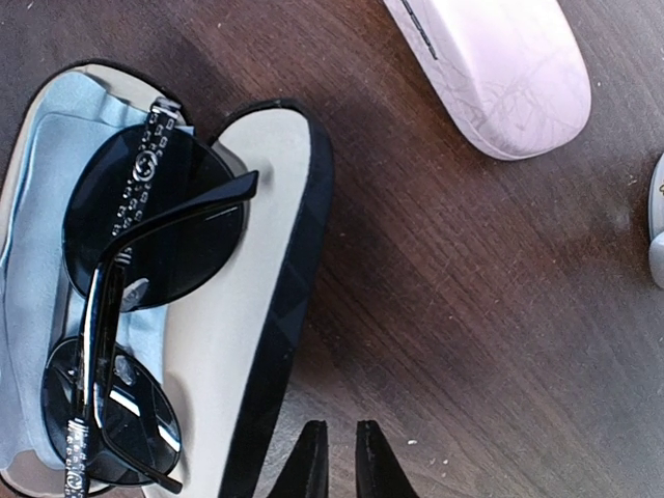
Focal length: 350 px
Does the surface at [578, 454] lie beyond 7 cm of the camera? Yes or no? Yes.
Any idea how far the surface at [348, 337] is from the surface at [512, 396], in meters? 0.080 m.
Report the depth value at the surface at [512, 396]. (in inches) 5.2 in.
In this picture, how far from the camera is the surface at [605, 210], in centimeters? 13.3 cm.
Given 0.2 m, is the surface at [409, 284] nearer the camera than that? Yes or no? Yes.
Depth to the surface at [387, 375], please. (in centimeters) 12.6 cm.
